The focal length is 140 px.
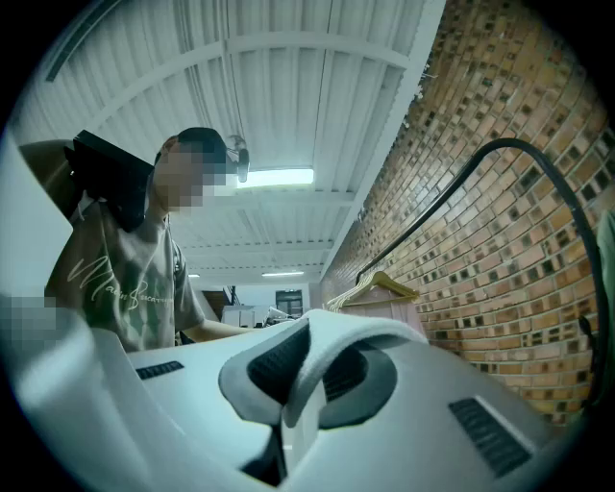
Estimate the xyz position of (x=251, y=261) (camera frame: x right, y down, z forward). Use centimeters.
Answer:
(-163.7, 39.9, 393.2)

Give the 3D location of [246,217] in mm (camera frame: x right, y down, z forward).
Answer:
(-1073, -515, 2343)

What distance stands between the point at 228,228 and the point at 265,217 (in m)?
0.809

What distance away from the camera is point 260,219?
2.429m

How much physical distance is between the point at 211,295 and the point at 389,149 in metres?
7.452

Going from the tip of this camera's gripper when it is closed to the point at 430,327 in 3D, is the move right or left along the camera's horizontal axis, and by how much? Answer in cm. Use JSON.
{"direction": "right", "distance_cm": 78.3}

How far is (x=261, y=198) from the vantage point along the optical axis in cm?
184.8

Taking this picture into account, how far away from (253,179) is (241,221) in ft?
4.449

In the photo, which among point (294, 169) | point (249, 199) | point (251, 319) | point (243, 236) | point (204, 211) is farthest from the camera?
point (251, 319)

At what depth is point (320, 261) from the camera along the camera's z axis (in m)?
4.356

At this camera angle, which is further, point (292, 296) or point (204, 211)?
point (292, 296)

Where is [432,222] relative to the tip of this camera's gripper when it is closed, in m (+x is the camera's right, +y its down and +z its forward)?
(0.754, -0.206, 0.610)

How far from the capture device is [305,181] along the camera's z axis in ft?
4.401

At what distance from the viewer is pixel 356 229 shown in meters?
1.879

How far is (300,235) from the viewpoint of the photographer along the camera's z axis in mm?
3045

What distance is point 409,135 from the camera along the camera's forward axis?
0.759 meters

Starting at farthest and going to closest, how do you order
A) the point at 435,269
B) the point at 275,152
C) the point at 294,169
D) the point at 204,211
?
the point at 204,211 > the point at 275,152 > the point at 294,169 > the point at 435,269

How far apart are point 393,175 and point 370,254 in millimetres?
840

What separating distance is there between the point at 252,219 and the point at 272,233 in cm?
57.5

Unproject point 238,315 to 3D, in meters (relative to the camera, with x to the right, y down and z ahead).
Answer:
(-2.636, 2.545, 4.844)

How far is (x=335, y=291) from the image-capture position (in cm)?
297.9

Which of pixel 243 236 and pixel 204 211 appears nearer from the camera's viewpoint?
pixel 204 211

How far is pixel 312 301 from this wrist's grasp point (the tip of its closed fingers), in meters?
4.778

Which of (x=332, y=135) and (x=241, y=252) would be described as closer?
(x=332, y=135)

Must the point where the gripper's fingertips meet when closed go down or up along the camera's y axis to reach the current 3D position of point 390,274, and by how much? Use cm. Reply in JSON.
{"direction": "down", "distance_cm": 18.2}

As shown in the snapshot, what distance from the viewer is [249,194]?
6.024ft

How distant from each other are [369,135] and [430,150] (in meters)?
0.896
